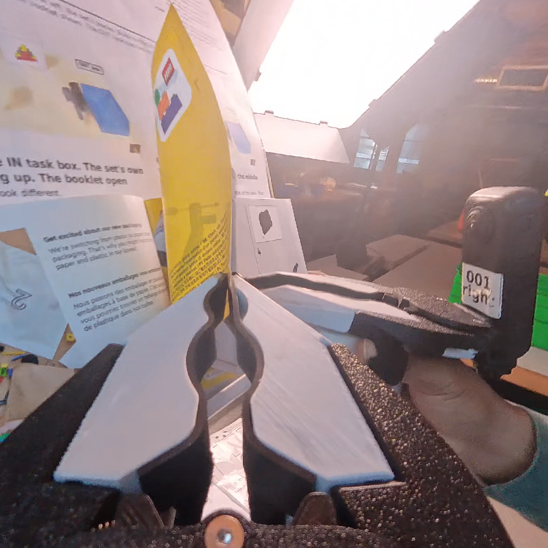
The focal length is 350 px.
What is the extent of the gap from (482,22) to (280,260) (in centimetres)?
40.3

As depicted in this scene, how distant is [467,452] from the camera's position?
8.92 inches

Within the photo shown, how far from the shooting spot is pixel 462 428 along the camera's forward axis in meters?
0.23

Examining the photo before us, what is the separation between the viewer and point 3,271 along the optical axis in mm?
128

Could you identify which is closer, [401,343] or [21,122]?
[21,122]

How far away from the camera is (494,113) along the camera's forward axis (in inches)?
192.64

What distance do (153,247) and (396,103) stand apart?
1.763ft

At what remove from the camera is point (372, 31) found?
492 millimetres

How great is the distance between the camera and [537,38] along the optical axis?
175.29 inches

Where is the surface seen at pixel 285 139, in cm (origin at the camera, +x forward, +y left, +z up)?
(60.4, -1.2, 21.2)

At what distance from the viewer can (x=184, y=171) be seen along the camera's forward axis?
150 millimetres

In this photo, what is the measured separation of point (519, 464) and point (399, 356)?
0.10 m

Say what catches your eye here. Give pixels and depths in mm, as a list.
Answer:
- curling glossy booklet page (194,151): 146 mm

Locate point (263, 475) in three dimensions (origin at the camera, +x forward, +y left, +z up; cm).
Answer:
(6.7, 0.2, -4.1)

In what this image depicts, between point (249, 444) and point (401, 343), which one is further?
point (401, 343)

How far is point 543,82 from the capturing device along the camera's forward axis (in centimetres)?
466.7

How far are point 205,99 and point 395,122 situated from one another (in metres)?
0.56
